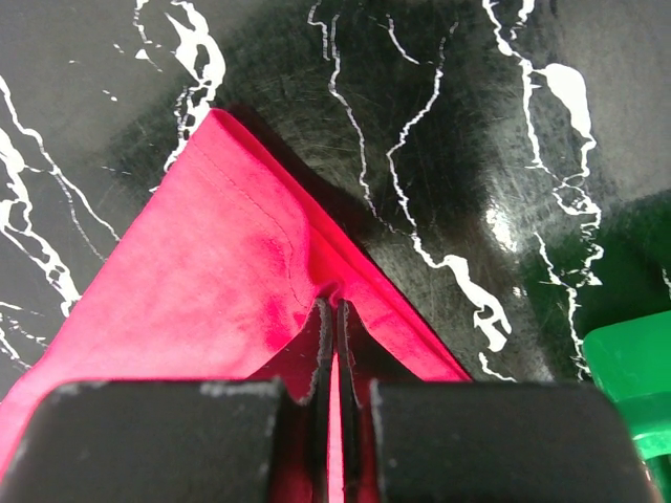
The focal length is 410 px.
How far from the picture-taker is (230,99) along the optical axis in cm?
15.0

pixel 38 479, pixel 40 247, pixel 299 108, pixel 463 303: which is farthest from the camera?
pixel 40 247

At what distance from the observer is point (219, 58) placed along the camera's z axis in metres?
0.14

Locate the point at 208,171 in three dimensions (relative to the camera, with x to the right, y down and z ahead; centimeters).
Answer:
(-5.3, -3.4, 16.4)

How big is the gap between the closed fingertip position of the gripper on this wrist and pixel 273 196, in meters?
0.05

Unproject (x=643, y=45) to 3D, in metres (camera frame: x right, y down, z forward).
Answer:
(0.090, -0.062, 0.120)

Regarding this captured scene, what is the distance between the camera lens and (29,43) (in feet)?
0.51

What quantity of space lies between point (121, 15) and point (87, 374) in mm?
191

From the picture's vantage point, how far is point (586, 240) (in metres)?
0.15

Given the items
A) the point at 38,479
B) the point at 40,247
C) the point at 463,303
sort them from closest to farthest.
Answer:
the point at 38,479, the point at 463,303, the point at 40,247

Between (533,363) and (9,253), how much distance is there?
261 mm

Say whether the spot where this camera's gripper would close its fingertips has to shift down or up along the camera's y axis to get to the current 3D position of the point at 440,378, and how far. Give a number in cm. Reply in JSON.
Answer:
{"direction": "down", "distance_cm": 3.8}

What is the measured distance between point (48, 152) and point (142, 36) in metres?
0.07

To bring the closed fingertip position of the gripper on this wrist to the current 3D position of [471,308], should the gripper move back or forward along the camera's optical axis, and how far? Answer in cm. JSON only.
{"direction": "forward", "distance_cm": 2.4}

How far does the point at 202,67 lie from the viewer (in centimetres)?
14.7

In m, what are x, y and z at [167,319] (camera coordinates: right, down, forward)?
(-0.087, 0.032, 0.205)

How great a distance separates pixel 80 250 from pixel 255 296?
9.1 centimetres

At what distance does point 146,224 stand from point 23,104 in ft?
0.22

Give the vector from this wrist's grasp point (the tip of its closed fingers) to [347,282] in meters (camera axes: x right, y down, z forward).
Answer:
(0.005, -0.008, 0.023)

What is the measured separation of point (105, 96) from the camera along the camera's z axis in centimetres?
15.9

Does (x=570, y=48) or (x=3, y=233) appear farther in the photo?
(x=3, y=233)

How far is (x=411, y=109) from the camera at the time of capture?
0.14 m

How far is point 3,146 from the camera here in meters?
0.18

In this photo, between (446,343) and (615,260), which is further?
(446,343)

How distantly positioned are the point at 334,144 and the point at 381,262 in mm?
52

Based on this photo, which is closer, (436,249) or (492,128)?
(492,128)

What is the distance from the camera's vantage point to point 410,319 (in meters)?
0.18
